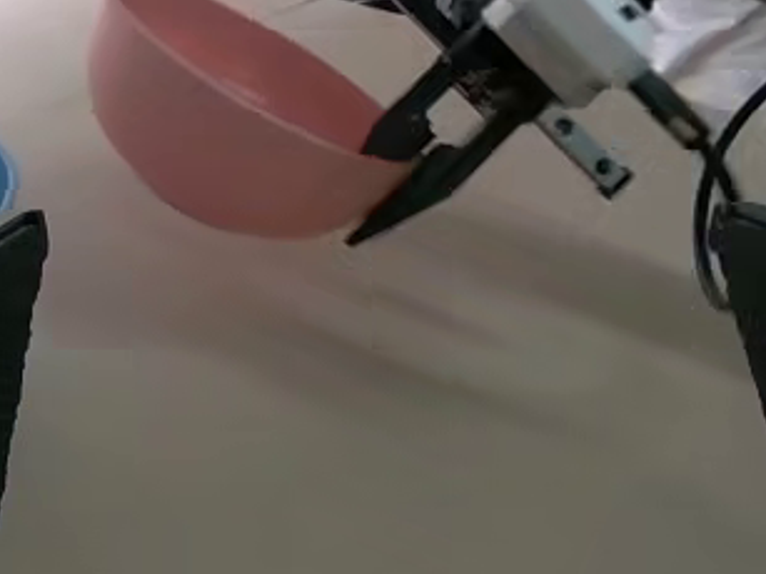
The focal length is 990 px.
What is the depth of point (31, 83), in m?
0.543
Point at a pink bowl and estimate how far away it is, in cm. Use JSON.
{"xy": [233, 123], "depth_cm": 33.4}
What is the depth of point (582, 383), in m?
0.358
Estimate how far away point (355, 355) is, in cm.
35.5
